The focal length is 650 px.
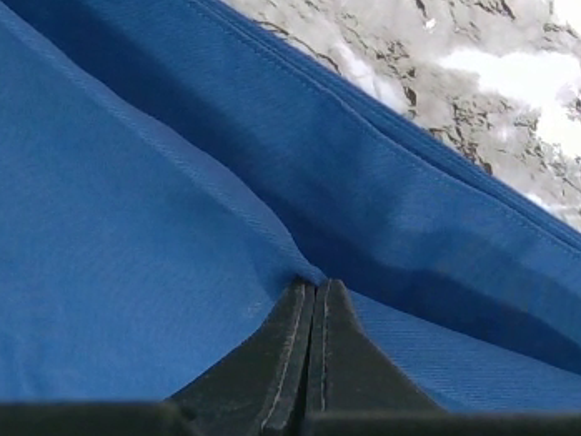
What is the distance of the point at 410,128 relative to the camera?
0.187m

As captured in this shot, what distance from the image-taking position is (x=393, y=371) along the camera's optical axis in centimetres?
9.0

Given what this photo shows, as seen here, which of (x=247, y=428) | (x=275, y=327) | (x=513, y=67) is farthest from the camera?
(x=513, y=67)

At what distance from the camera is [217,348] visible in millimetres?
195

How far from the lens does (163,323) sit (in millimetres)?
199

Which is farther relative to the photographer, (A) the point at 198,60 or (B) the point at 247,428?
(A) the point at 198,60

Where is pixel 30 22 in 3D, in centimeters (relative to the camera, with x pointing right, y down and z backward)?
(-7.4, -5.6, -19.3)

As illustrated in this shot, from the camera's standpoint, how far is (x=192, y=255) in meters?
0.187

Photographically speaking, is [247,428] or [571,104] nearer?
[247,428]

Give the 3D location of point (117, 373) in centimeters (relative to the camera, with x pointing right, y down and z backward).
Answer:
(-5.4, 4.9, -21.1)

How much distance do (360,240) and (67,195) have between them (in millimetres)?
86

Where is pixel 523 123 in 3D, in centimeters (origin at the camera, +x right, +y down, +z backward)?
(6.8, -2.7, -18.5)

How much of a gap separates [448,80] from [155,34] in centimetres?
8.5

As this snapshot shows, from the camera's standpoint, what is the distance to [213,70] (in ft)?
0.623

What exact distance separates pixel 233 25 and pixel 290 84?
0.073 ft

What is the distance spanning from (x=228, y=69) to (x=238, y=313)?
0.230 ft

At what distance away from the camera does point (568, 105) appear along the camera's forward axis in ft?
0.596

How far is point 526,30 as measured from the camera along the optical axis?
0.582 ft

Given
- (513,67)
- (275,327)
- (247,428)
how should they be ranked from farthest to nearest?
(513,67)
(275,327)
(247,428)

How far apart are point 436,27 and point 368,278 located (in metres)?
0.077

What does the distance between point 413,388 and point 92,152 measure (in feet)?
0.426

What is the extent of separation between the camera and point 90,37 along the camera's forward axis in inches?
7.56

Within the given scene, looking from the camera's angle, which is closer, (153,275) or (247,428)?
(247,428)
